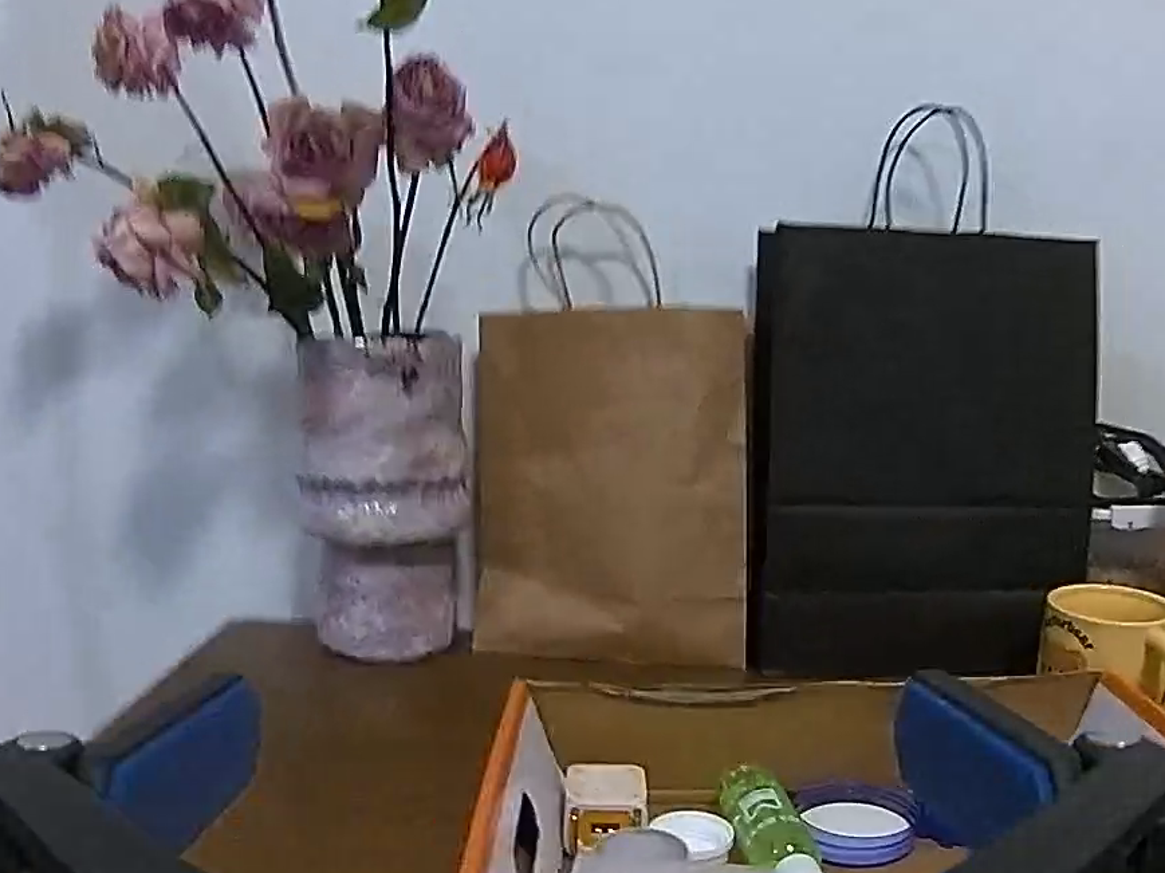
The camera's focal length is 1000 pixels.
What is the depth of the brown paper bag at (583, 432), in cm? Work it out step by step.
True size ≈ 20.7 cm
Endpoints: (477, 431), (745, 434)
Size in the image = sqrt((745 - 477)^2 + (434 - 431)^2) = 268 px
Depth = focal length * true size / size in the image = 1000 * 20.7 / 268 = 77.2 cm
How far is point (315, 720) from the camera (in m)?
0.615
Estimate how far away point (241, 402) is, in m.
0.827
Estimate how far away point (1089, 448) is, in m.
0.678
